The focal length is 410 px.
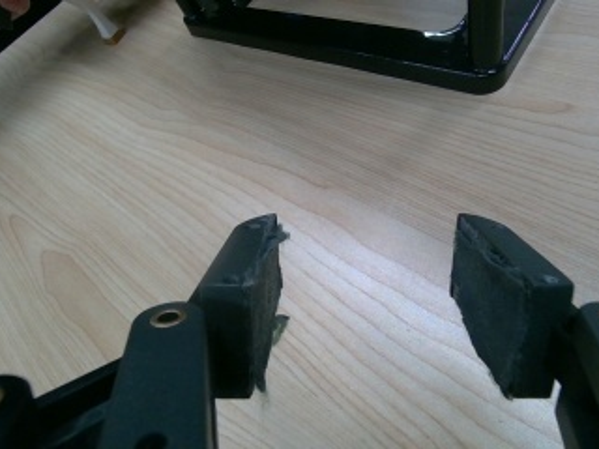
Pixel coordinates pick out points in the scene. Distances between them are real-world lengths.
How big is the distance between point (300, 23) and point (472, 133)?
156 mm

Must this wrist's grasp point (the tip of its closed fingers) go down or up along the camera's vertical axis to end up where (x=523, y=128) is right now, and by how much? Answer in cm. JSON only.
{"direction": "up", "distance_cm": 5.5}

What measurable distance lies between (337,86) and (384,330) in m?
0.158

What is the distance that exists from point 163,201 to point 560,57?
24.3 cm

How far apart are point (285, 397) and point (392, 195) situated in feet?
0.350

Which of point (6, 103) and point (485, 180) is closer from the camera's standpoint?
point (485, 180)

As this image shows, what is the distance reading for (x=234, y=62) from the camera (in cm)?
31.0

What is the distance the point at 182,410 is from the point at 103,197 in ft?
0.868

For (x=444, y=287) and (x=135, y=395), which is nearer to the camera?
(x=135, y=395)

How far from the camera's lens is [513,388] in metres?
0.074

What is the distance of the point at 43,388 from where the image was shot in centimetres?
22.3

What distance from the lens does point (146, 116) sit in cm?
31.5

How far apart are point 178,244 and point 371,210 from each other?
0.369 ft

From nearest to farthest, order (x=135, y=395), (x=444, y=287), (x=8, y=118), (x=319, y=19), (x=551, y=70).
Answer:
(x=135, y=395) → (x=444, y=287) → (x=551, y=70) → (x=319, y=19) → (x=8, y=118)

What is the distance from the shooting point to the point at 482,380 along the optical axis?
0.147 metres

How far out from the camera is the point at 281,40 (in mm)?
286

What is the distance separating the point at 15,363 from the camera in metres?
0.239

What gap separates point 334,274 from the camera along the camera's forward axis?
19.2cm

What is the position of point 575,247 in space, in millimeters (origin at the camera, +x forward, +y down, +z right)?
(157, 10, 113)

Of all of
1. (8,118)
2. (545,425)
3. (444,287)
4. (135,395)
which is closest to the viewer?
(135,395)

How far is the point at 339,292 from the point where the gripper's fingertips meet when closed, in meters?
0.080

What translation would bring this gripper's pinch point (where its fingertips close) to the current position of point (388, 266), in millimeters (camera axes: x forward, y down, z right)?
(73, 13, 22)

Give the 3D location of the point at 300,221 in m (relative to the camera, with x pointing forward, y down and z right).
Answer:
(0.215, -0.001, 0.001)

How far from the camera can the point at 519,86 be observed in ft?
0.676

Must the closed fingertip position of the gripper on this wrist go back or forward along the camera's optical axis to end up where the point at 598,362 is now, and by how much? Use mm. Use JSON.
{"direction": "back", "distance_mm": 56}

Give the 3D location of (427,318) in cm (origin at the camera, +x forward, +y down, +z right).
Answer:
(16.6, 4.0, 5.4)

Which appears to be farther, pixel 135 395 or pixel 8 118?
pixel 8 118
